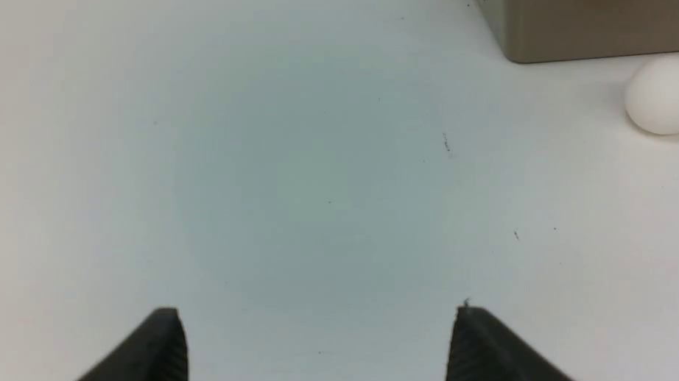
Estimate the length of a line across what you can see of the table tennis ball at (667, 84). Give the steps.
Physical span ≈ 4.1 cm
Endpoints: (667, 56), (667, 135)
Apparent span = 135 − 56 = 79 px
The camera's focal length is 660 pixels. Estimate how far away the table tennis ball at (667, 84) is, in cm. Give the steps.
Distance = focal length × physical span ÷ apparent span = 660 × 4.1 ÷ 79 = 34.3 cm
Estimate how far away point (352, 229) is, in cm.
31.4
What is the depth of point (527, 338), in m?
0.269
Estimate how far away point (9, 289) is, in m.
0.295
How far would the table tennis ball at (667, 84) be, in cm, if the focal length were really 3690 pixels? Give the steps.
Distance = focal length × physical span ÷ apparent span = 3690 × 4.1 ÷ 79 = 191.5 cm
